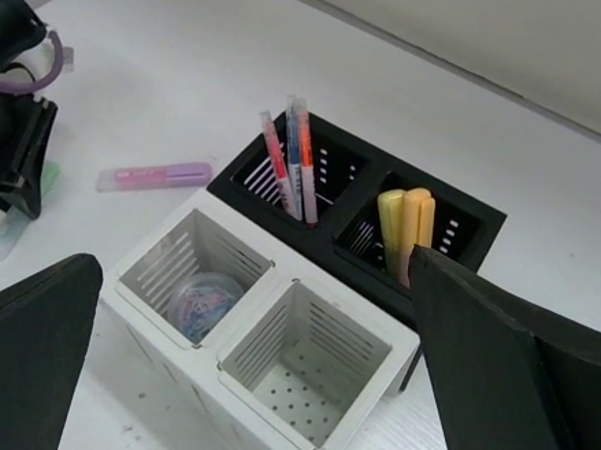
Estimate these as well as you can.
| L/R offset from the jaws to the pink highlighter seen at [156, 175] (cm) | left by 11 |
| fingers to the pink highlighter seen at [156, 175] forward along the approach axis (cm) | 29 |
